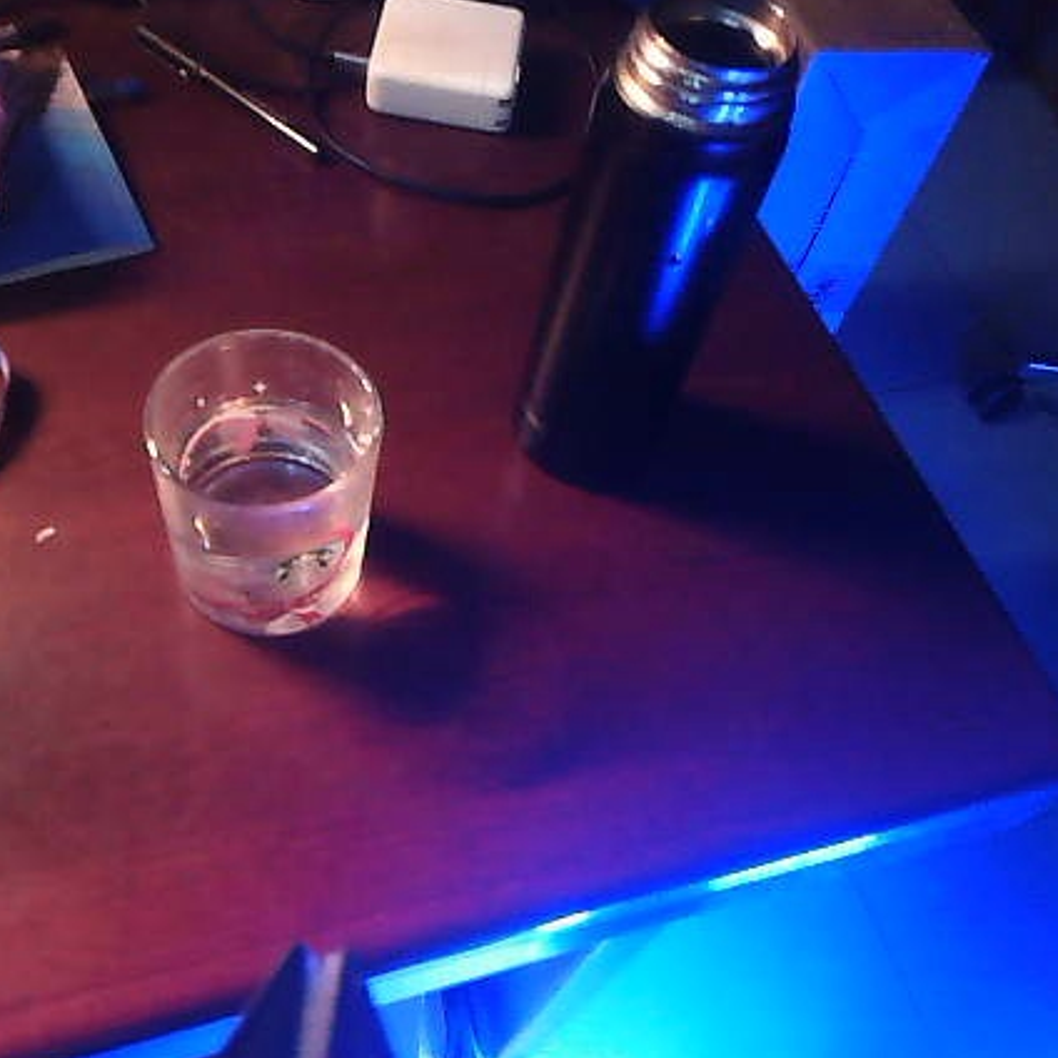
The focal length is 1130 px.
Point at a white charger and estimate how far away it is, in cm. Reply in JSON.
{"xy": [440, 56], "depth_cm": 59.9}
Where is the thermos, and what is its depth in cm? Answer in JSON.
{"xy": [650, 238], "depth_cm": 37.8}
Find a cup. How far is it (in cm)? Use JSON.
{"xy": [263, 485], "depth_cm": 43.1}
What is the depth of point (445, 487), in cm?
47.9
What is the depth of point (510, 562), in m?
0.462
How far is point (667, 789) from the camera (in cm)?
41.4
